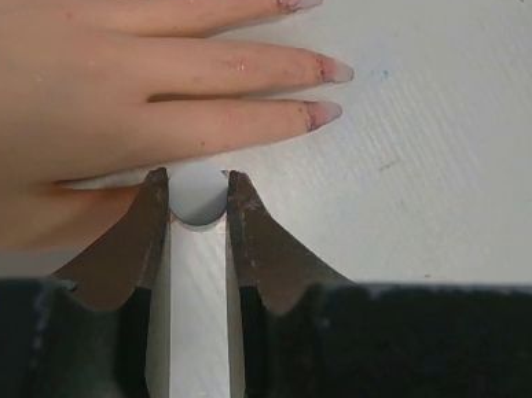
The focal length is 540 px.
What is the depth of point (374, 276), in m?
0.195
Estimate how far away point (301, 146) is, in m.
0.198
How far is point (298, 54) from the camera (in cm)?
18.7
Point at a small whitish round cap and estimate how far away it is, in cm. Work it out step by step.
Pixel: (197, 185)
Opposite edges: (197, 162), (197, 225)
Apparent size = 225 − 162 = 63 px
Real size ≈ 1.5 cm
Depth = focal length × real size ÷ apparent size = 540 × 1.5 ÷ 63 = 12.9 cm
